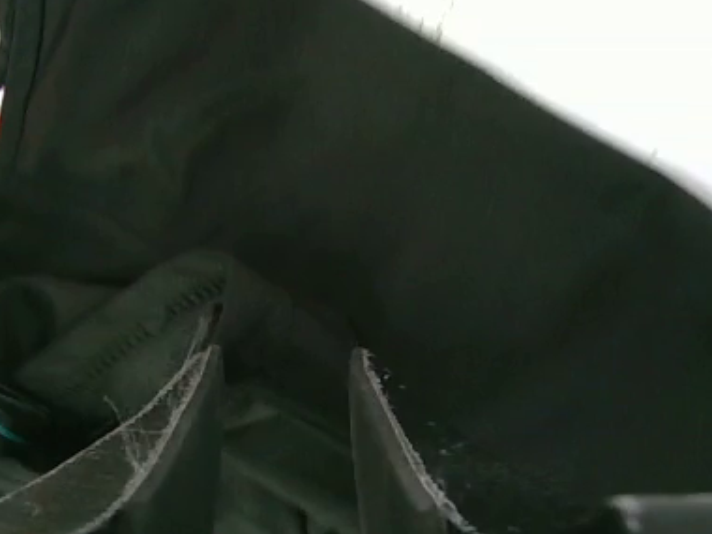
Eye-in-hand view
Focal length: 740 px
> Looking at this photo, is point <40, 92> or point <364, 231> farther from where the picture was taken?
point <40, 92>
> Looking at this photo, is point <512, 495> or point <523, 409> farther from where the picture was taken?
point <523, 409>
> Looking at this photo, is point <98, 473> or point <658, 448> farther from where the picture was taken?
point <658, 448>
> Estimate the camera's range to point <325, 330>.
about 18.1 centimetres
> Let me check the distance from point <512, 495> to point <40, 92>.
about 20.3 centimetres
